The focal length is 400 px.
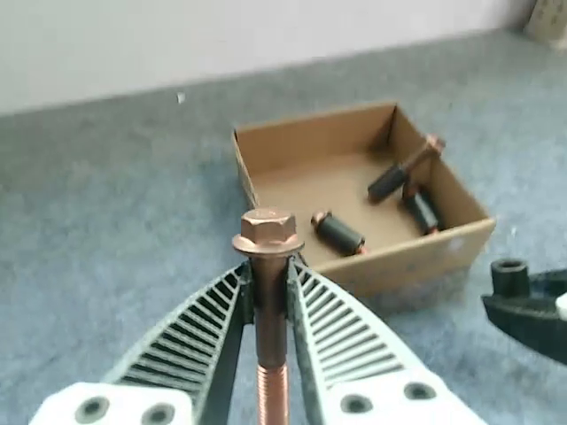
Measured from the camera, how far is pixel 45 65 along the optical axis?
400mm

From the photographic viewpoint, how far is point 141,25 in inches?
15.78

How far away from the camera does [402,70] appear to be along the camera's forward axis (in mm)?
474

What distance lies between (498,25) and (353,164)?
13.81 inches

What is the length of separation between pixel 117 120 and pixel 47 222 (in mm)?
136

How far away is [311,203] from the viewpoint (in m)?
0.340

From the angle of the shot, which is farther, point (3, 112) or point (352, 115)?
point (3, 112)

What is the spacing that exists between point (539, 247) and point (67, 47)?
460 mm

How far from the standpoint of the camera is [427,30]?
0.511 m

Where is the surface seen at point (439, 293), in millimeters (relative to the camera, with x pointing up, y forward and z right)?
(-58, 286, 111)

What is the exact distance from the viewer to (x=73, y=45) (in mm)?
394

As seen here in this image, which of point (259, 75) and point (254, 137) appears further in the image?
point (259, 75)

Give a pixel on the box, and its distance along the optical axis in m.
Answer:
[416, 252], 0.252 m

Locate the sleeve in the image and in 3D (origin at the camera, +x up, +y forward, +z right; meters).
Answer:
(509, 274), at (-0.032, 0.206, 0.116)

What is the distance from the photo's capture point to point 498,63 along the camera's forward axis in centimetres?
48.3

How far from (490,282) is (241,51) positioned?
0.346m

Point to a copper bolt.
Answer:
(267, 293)

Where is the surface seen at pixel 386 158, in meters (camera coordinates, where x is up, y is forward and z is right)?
(0.050, 0.375, 0.096)

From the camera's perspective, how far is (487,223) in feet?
0.851

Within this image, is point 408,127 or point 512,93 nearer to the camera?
point 408,127
